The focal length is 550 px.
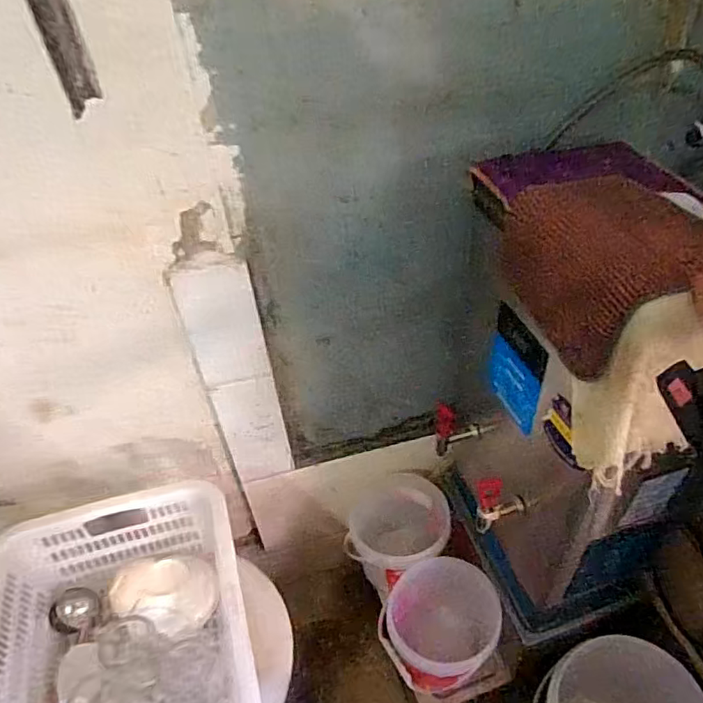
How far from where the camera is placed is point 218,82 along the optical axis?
816 mm

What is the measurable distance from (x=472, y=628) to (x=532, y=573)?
0.298 m

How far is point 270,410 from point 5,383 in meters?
0.453

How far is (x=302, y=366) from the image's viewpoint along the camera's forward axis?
1.152m

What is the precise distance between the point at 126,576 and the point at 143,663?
150 millimetres

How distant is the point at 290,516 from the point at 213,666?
0.540 m

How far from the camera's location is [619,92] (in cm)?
94.9

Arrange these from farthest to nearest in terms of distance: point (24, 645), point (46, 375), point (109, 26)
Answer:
point (46, 375), point (24, 645), point (109, 26)

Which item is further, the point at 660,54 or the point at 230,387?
the point at 230,387

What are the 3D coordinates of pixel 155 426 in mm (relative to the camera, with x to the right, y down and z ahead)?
(-388, 164, 1181)

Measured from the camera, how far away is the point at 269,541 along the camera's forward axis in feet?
4.627

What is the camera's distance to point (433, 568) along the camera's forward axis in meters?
1.186

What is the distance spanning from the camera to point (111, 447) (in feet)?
3.946

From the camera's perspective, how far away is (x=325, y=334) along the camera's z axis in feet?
3.677

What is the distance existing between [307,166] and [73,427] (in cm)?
67.2

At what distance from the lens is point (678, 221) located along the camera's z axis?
631 mm

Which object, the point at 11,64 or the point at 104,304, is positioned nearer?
the point at 11,64

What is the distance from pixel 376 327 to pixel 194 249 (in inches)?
15.12

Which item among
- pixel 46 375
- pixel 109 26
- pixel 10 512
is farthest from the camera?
pixel 10 512

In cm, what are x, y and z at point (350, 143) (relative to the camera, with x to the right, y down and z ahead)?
(0.9, -32.5, 93.9)

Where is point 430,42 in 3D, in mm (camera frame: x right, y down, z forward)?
(128, -449, 868)

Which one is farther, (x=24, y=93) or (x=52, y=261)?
(x=52, y=261)

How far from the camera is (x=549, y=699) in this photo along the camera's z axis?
3.337 feet
